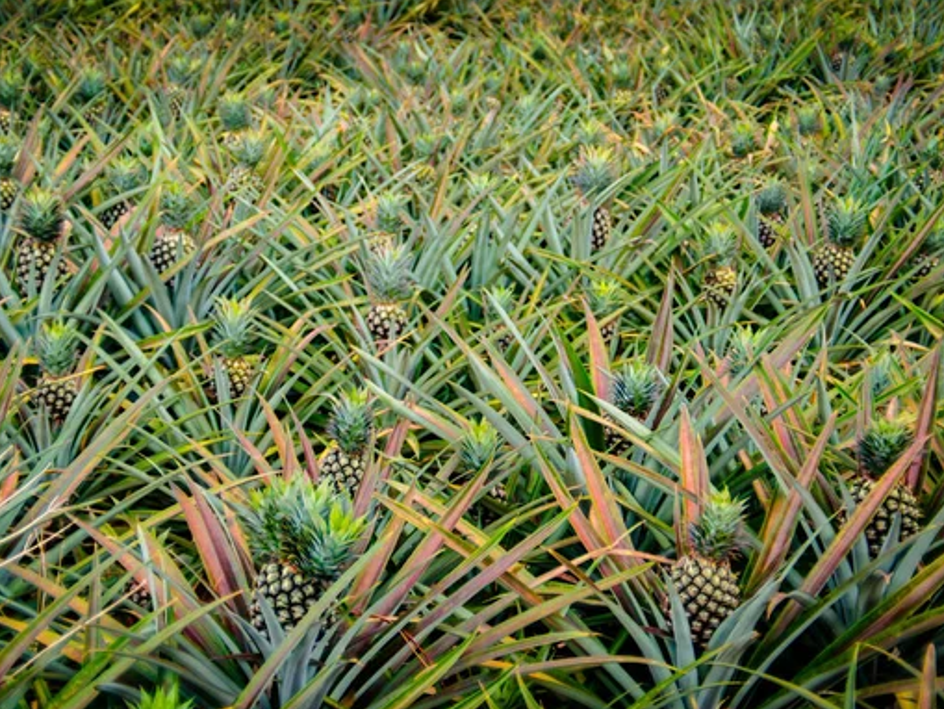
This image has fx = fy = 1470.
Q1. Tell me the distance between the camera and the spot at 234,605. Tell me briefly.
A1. Around 2.42 m.

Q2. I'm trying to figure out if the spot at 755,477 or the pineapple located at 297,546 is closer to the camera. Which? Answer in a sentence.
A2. I'd say the pineapple located at 297,546.

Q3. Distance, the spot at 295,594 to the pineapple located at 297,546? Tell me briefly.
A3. About 0.08 m apart.

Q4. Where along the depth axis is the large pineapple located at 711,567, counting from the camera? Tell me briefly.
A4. Around 2.39 m.

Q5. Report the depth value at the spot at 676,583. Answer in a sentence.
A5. The depth is 2.41 m.

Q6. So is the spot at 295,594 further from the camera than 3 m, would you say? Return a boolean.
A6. false

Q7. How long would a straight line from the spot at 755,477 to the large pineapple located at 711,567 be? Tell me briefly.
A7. Just about 0.39 m.

